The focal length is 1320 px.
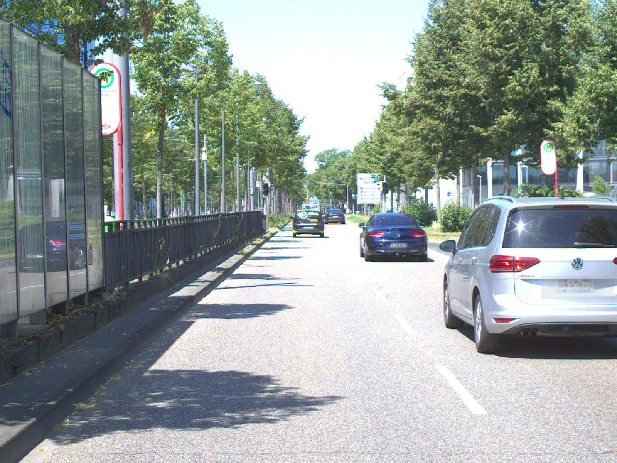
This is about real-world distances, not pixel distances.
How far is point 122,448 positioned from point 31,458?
743 millimetres

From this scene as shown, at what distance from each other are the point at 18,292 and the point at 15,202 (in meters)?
0.77

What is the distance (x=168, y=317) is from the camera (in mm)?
16928

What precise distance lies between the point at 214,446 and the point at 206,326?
8792mm

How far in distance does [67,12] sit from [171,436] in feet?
29.5

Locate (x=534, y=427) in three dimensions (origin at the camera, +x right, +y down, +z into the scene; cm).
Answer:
(161, 138, 941)

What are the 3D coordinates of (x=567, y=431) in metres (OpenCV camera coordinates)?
(1.82, 1.39, 9.28)

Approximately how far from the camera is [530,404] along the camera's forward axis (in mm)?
10531

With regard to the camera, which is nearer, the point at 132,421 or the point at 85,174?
the point at 132,421

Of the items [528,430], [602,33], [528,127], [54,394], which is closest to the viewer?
[528,430]

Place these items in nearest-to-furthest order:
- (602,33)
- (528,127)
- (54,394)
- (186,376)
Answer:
(54,394) → (186,376) → (602,33) → (528,127)

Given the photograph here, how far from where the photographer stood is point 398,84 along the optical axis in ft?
225

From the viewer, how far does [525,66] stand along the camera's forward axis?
4653 centimetres

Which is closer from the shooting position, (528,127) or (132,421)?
(132,421)

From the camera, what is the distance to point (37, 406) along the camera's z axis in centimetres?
931

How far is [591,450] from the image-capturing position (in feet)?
27.9

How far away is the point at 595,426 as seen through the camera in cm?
949

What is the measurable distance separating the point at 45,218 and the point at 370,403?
12.2 ft

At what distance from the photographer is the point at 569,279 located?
41.1ft

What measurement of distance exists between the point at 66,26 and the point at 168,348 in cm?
482

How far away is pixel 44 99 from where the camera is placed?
483 inches

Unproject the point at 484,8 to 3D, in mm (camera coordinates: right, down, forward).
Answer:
(6225, -7833, 46783)

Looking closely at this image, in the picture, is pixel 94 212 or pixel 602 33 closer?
pixel 94 212
